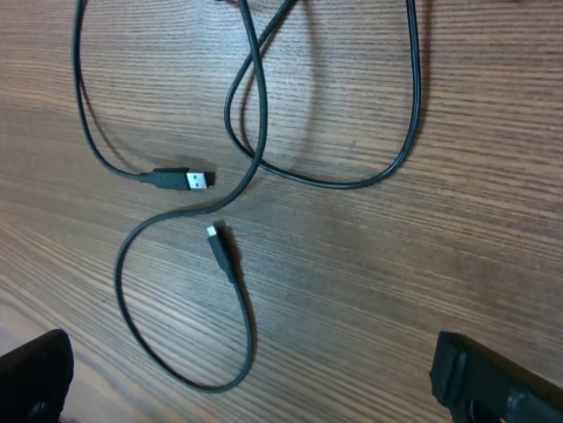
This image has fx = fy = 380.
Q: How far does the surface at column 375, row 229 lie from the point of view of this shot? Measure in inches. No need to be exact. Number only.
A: 8
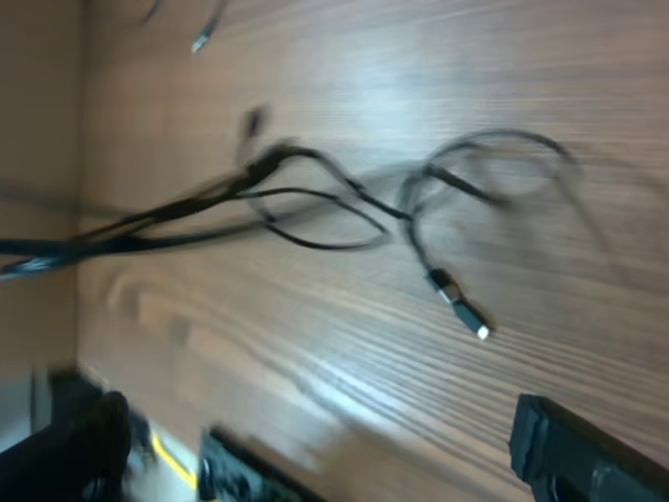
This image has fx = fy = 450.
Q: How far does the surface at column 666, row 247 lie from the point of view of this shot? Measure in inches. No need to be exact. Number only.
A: 11
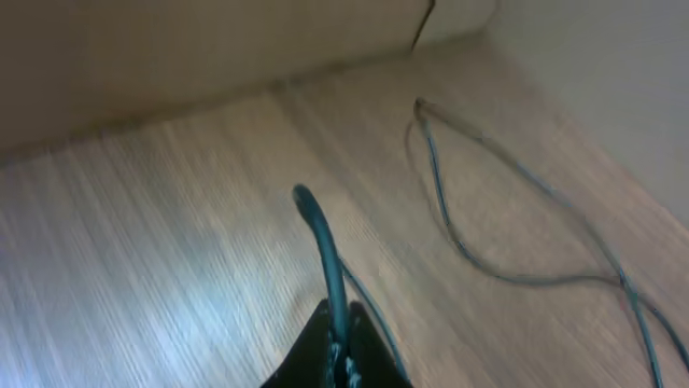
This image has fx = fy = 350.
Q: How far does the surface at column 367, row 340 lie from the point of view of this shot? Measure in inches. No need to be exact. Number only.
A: 3
